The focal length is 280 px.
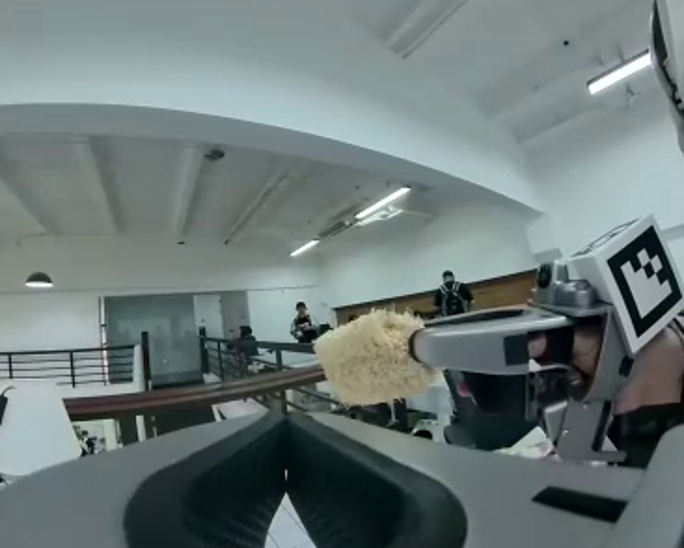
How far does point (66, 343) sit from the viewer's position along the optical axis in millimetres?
3815

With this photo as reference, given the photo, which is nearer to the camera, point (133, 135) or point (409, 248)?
point (133, 135)

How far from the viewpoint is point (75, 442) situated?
1.276ft

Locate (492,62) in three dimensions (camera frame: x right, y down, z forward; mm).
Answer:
(1734, -2241, 2549)

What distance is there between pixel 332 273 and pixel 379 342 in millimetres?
6537

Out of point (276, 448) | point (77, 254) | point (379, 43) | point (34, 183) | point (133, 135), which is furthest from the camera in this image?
point (77, 254)

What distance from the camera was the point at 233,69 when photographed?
3.978ft

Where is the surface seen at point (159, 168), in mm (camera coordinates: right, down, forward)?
(-2698, -1631, 3508)

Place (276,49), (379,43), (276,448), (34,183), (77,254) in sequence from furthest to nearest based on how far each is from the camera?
1. (77,254)
2. (34,183)
3. (379,43)
4. (276,49)
5. (276,448)

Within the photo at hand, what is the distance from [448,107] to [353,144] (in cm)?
164.6

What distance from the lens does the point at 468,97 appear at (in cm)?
293.6

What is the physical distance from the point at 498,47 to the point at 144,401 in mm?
3967

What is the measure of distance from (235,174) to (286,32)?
2.78m

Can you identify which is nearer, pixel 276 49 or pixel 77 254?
pixel 276 49

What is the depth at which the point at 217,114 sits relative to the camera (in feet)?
3.59

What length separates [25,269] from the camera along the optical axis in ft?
10.97

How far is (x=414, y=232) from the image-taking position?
18.054 feet

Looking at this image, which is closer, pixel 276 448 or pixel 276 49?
pixel 276 448

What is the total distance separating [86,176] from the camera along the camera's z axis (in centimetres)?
295.2

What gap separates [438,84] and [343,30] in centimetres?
117.5

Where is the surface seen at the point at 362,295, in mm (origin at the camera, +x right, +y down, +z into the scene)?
(447, 460, 6115)

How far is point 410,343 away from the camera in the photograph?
0.20 meters

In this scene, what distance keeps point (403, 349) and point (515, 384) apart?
0.355 ft
